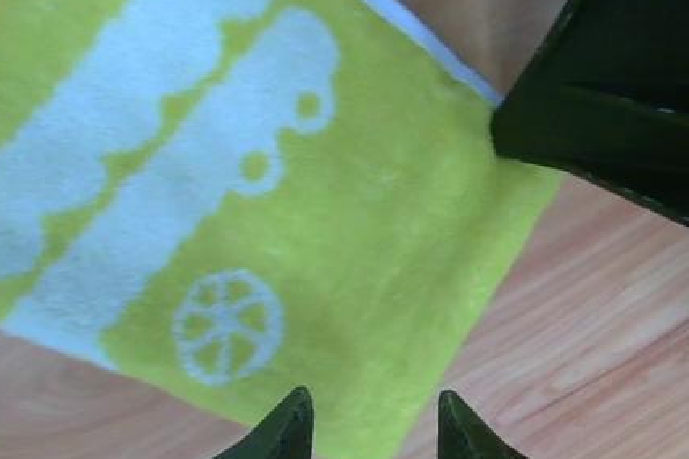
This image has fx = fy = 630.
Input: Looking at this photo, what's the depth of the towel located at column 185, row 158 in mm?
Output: 163
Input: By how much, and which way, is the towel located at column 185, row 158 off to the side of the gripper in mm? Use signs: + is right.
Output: -49
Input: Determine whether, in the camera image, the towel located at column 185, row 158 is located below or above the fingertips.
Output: above
